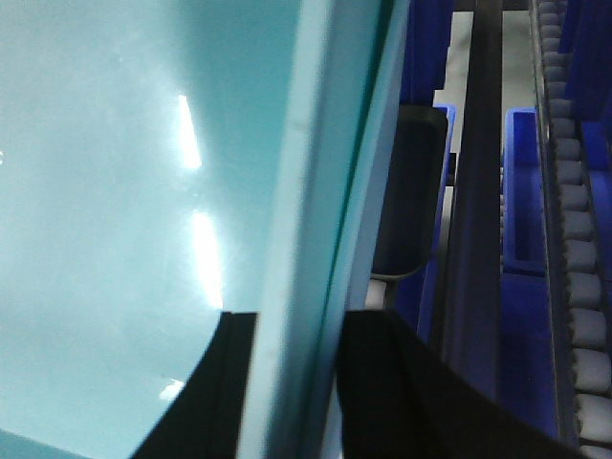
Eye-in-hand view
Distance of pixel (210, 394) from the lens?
Around 7.9cm
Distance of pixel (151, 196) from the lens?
Around 19.8cm
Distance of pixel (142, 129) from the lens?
Around 19.8cm
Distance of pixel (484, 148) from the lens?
Around 44.3cm
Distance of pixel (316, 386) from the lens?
Around 9.7cm
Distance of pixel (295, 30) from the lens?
Around 18.7cm
